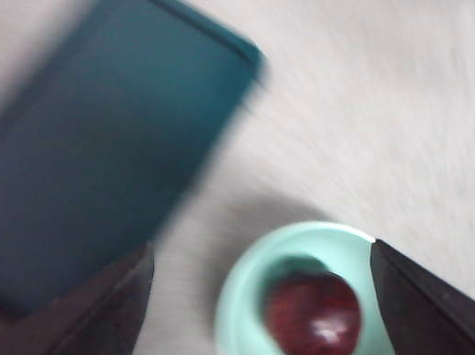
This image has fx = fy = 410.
Do I correct left or right to get aligned with the red apple @ x=313, y=310? Use a full sentence.
Answer:
Relative to my fingers, the red apple @ x=313, y=310 is on my right.
Teleop check: in the wrist view, should I jog up or down to line up with the red apple @ x=313, y=310, and how far, in cm? Use a full sentence.
Answer:
In tool coordinates, the vertical delta from the gripper's pointing axis to the red apple @ x=313, y=310 is 10.1cm down.
Tell me how much farther the gripper must advance to line up with the red apple @ x=313, y=310. (in cm) Use a full sentence.
Answer:
Only counting the approach direction, the red apple @ x=313, y=310 is forward of the fingertip plane by 9.2cm.
